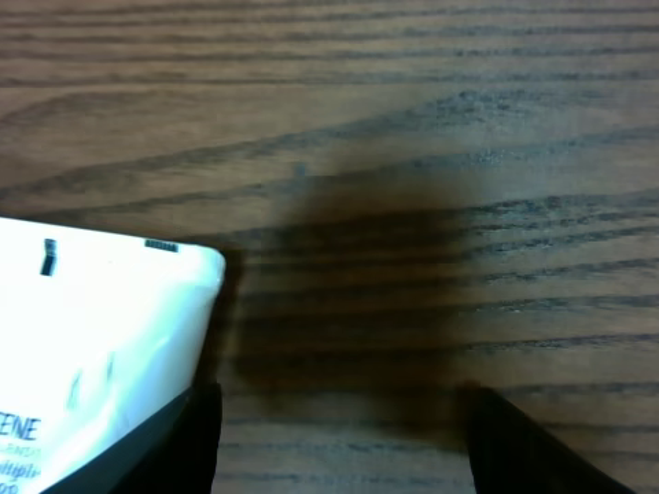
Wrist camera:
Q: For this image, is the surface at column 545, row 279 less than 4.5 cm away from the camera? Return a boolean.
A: false
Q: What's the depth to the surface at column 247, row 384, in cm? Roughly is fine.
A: 11 cm
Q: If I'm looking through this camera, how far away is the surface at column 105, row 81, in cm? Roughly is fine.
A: 11 cm
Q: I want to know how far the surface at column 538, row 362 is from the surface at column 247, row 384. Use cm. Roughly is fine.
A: 7 cm
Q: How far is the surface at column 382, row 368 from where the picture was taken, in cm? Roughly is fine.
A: 10 cm
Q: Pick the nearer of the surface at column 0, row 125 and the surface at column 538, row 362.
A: the surface at column 538, row 362
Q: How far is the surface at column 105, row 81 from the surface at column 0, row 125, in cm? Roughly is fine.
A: 3 cm
